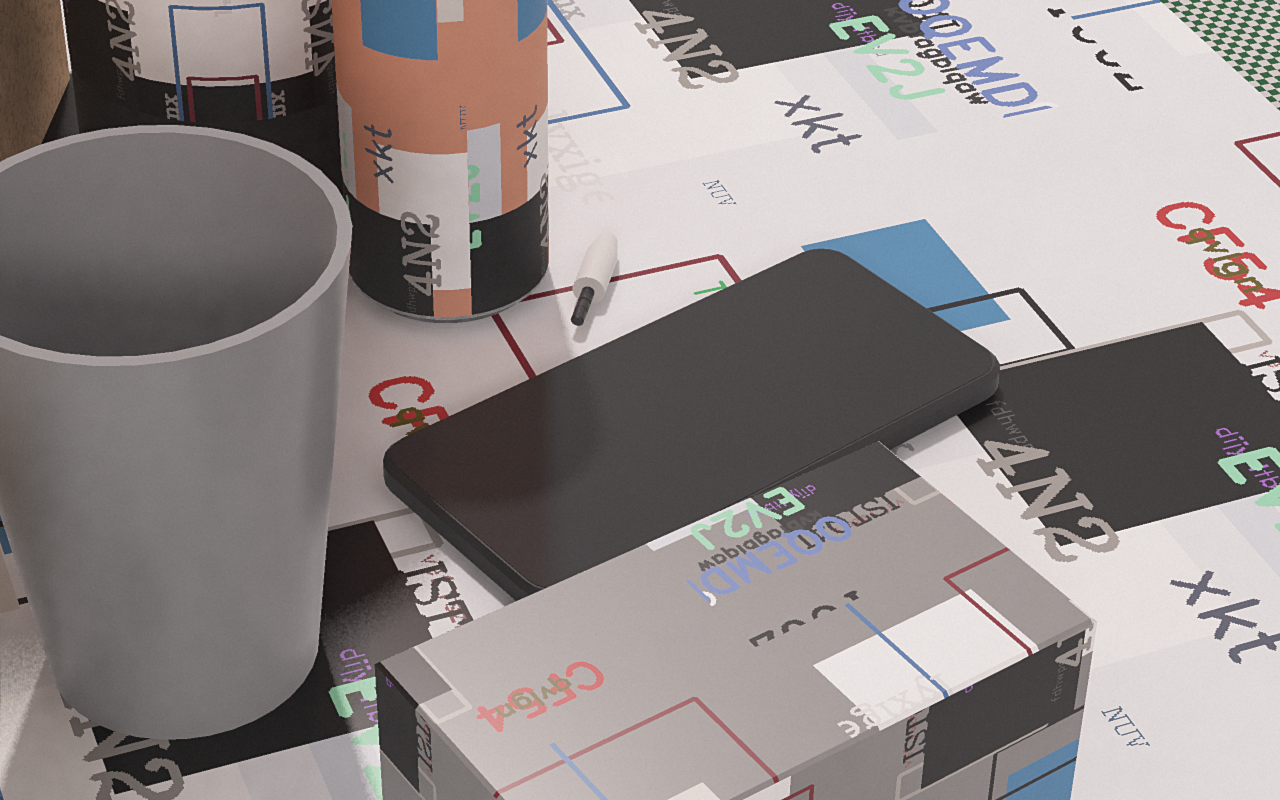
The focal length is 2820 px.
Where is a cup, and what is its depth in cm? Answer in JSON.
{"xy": [176, 449], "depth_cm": 54.7}
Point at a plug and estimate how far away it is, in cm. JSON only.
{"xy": [594, 275], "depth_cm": 73.2}
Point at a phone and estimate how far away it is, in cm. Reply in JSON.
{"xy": [686, 419], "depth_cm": 68.5}
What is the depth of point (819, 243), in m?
0.760
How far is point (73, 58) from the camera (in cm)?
74.7
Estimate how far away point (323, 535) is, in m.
0.603
